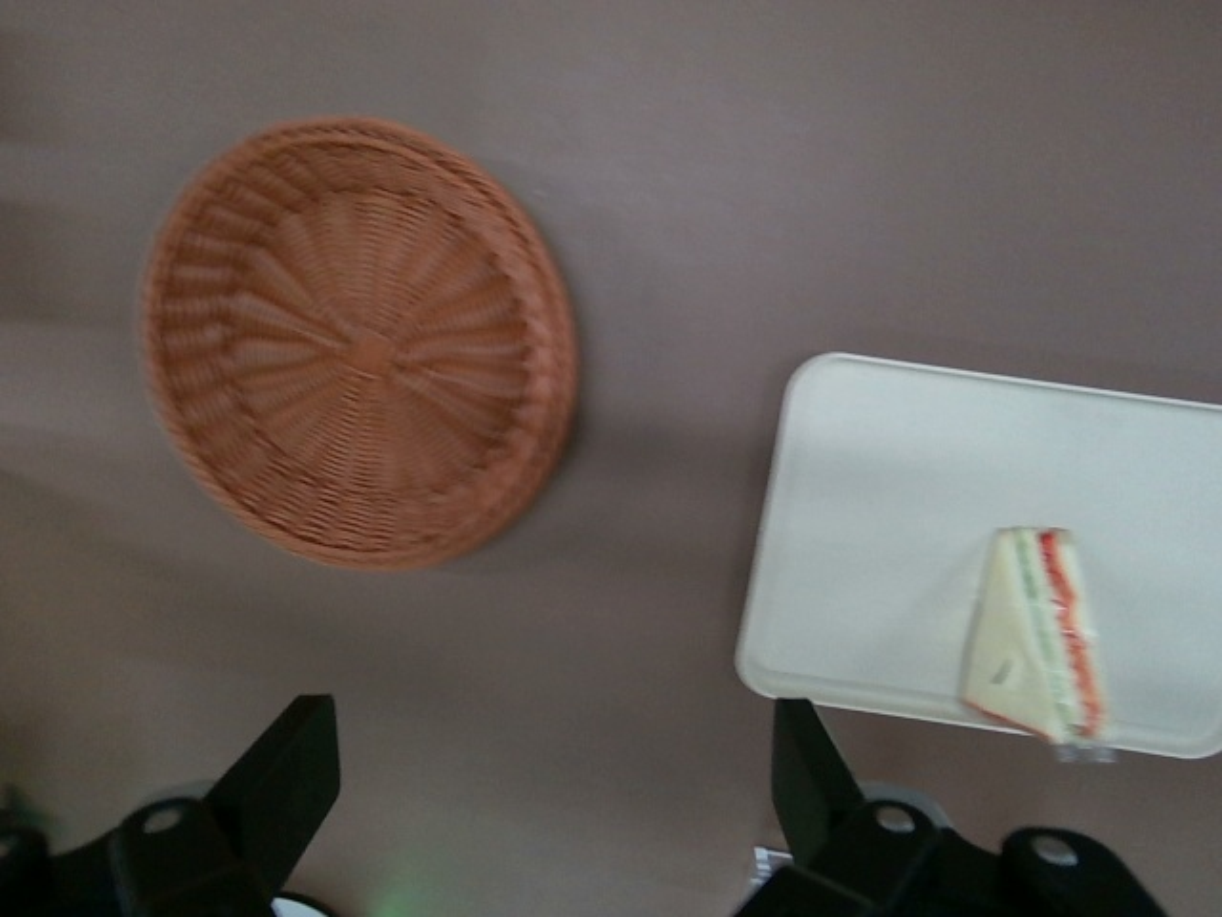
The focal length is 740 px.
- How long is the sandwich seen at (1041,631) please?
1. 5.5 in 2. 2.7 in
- 1
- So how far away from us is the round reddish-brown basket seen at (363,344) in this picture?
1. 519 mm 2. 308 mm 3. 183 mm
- 1
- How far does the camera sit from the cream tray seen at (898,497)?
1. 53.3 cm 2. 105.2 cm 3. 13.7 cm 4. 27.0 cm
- 1
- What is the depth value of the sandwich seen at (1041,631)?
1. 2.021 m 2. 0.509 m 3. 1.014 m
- 2
